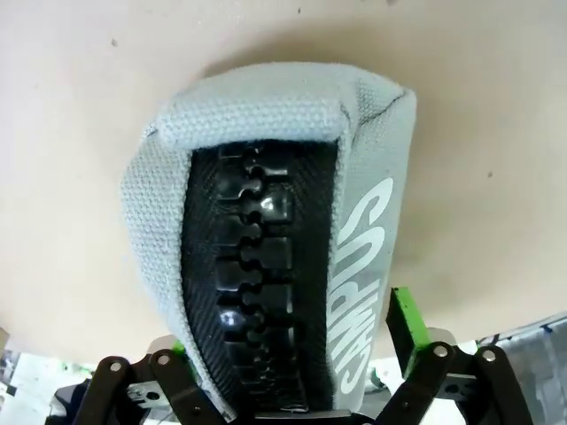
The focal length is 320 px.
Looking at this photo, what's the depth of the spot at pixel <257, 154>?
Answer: 6.0 centimetres, roughly.
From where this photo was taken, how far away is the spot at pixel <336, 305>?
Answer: Around 13.0 centimetres.
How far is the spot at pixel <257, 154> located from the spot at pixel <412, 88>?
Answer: About 7.5 centimetres, straight-line.
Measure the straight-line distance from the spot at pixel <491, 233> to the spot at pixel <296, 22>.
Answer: approx 14.1 centimetres
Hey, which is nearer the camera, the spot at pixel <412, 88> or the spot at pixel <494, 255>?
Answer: Looks like the spot at pixel <412, 88>.
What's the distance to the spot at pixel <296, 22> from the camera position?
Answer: 9.1 centimetres.
